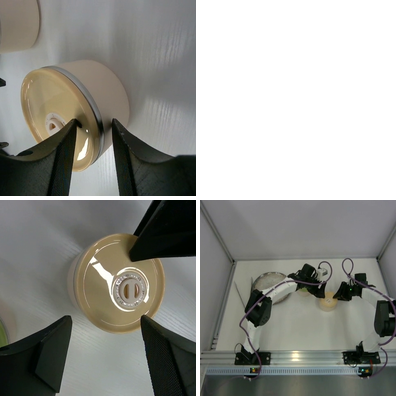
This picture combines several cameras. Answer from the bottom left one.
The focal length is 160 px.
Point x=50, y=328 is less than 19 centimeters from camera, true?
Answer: yep
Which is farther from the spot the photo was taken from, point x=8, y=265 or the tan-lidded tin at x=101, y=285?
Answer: point x=8, y=265
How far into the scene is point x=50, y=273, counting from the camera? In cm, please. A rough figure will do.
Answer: 22 centimeters
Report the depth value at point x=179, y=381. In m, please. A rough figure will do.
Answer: 0.07 meters
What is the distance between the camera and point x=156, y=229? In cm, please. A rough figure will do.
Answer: 15 centimeters
